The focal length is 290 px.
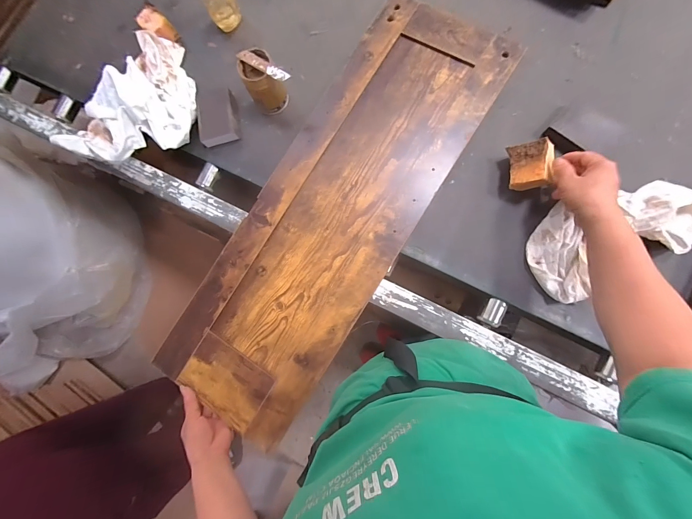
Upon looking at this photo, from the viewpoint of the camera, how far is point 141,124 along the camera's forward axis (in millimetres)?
539

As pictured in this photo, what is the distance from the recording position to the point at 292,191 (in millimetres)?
534

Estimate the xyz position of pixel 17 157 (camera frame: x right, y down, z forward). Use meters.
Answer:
(-1.098, -0.341, 0.980)

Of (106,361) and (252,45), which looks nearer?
(252,45)

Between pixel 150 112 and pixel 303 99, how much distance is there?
27.8 cm

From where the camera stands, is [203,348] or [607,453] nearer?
[607,453]

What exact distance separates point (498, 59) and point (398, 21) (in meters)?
0.196

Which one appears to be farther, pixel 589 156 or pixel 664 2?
pixel 664 2

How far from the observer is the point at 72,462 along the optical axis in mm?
568

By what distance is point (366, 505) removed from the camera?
0.655 feet

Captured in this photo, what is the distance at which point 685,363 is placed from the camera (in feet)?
0.919

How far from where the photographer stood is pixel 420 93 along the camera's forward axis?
533 mm

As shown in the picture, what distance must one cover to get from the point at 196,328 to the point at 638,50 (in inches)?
35.26

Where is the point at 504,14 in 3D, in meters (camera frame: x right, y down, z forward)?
(0.288, -0.445, 0.533)

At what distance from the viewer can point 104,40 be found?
616 millimetres

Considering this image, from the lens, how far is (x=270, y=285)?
52.6cm

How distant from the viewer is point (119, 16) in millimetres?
626

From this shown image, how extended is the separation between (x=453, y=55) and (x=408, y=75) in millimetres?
87

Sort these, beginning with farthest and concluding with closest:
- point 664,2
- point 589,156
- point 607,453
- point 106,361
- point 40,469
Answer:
point 106,361
point 40,469
point 664,2
point 589,156
point 607,453

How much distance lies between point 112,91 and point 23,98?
83.4 centimetres

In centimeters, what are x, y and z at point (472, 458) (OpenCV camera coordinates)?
(8.2, 12.9, 19.0)

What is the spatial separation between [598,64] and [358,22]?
43.0cm

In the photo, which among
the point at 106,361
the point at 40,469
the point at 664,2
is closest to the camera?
the point at 664,2
